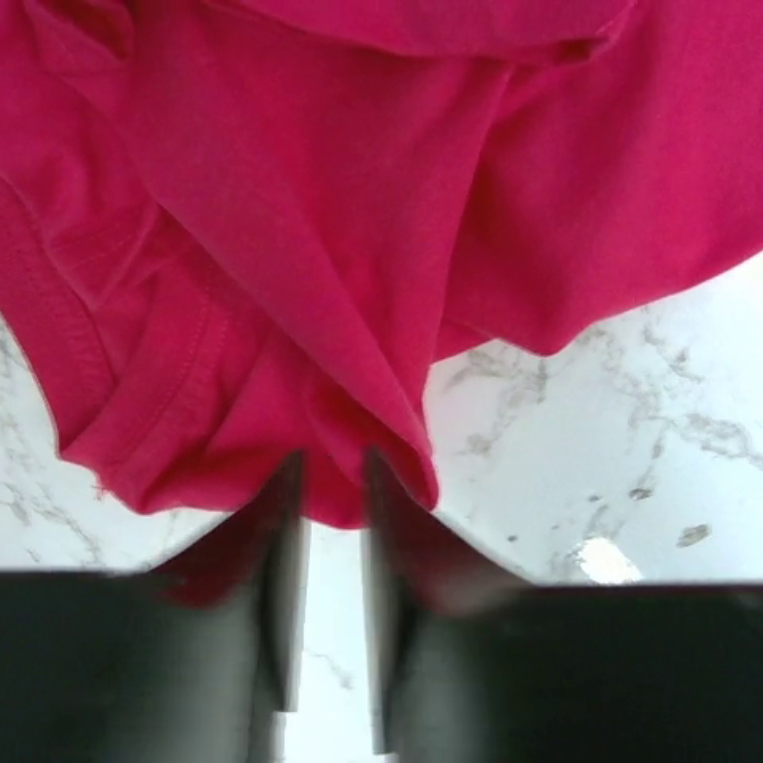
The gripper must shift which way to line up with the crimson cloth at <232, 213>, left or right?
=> left
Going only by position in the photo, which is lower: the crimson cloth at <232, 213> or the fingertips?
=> the fingertips
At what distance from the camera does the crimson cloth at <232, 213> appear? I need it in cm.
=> 14.2
